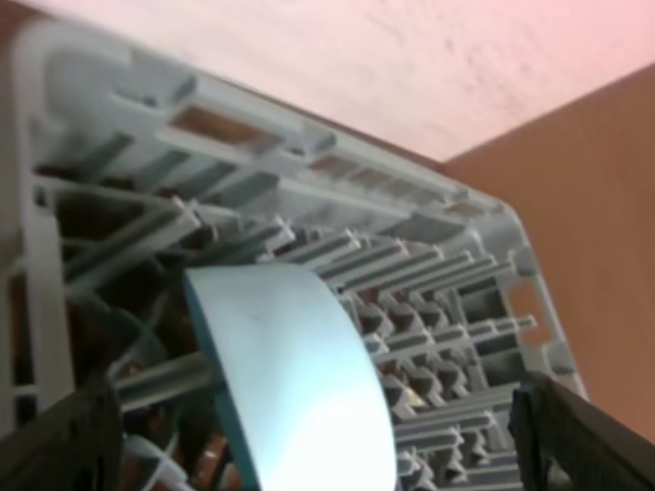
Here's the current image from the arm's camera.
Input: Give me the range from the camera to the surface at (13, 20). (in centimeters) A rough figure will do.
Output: 26
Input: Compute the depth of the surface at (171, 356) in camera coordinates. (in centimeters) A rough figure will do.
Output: 25
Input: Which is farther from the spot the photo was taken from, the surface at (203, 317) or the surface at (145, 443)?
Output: surface at (145, 443)
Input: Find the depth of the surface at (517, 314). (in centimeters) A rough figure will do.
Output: 53
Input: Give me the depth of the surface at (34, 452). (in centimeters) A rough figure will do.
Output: 7
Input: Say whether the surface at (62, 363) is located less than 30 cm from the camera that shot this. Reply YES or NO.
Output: YES.
